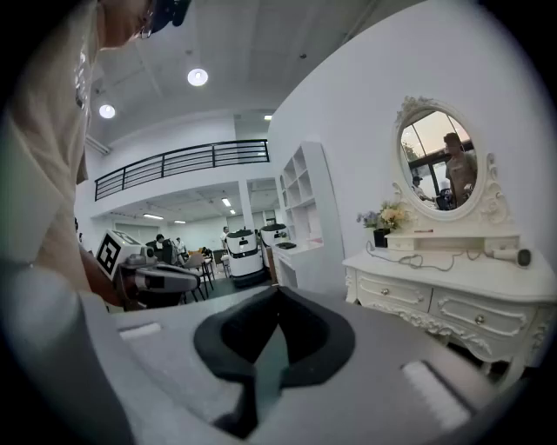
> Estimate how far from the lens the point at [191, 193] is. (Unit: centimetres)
348.4 centimetres, roughly.
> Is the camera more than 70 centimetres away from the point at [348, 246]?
yes
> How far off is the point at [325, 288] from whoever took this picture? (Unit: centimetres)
Its depth is about 147.6 centimetres.
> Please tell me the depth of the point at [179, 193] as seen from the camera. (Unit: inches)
Estimated at 127.1 inches.
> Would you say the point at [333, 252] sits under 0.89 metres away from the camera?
no
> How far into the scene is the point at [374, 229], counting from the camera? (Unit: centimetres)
It's about 107.5 centimetres away.
